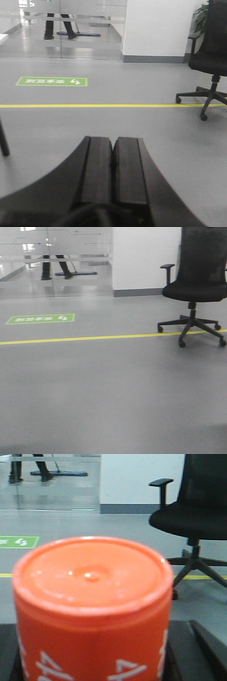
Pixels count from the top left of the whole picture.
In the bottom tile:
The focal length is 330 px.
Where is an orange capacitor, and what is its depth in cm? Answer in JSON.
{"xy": [92, 631], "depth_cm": 7.5}
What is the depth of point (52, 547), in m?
0.102
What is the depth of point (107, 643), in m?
0.077
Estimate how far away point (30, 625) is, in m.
0.081
